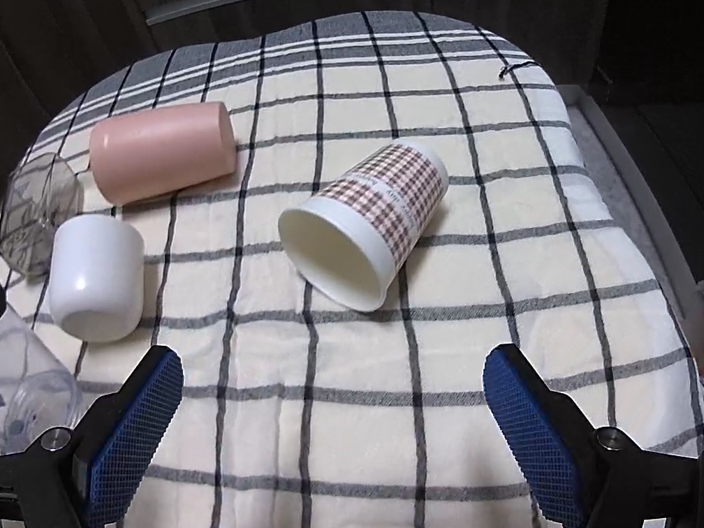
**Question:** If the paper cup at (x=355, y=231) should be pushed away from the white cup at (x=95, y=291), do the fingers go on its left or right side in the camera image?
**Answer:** Left.

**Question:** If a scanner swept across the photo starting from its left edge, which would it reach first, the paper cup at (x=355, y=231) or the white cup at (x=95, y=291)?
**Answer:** The white cup.

